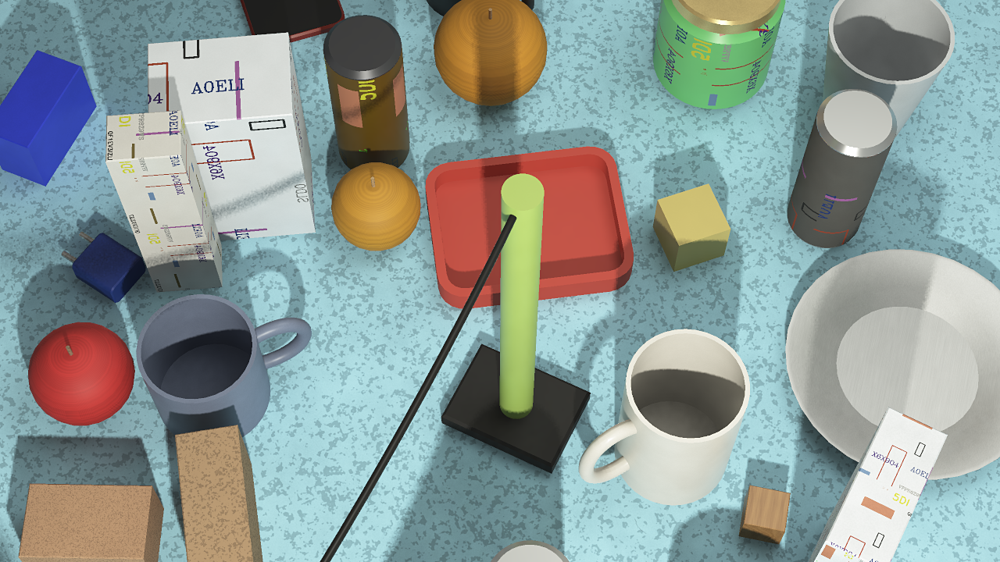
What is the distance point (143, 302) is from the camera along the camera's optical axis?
1194mm

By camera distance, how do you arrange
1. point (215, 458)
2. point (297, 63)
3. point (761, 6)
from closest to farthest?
1. point (215, 458)
2. point (761, 6)
3. point (297, 63)

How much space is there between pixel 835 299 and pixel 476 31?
318 mm

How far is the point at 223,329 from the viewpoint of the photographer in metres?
1.152

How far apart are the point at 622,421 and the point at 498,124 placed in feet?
0.945

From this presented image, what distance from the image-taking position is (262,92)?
108.7 centimetres

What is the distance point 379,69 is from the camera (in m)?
1.126

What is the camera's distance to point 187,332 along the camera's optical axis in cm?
114.9

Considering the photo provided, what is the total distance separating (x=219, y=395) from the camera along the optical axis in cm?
108.0

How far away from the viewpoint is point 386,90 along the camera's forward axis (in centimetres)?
114.6

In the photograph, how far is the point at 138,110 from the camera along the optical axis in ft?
4.159

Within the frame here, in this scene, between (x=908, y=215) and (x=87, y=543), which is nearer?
(x=87, y=543)

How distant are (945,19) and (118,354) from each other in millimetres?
615

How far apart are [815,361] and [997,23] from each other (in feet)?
1.108

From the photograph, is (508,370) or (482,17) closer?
(508,370)

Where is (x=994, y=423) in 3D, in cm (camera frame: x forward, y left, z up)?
(114.0, -33.4, -9.6)

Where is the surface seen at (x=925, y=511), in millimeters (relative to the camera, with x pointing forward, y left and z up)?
(1125, -284, -154)
